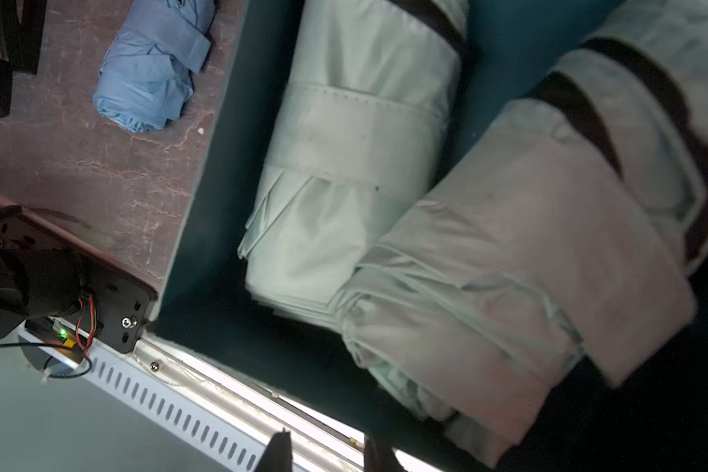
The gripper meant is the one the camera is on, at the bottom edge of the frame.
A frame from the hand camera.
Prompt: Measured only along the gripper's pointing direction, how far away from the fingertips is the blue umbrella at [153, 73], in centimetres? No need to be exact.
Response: 27 centimetres

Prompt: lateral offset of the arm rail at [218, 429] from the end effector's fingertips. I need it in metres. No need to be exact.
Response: left 0.11 metres

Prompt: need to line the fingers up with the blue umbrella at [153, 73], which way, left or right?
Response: left

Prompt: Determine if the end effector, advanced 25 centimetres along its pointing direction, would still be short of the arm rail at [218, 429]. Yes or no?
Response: no

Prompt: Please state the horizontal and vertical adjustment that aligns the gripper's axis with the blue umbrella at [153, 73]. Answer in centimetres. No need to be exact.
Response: left 16 centimetres; up 11 centimetres

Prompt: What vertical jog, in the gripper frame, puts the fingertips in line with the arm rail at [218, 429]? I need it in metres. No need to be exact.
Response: down 0.20 metres

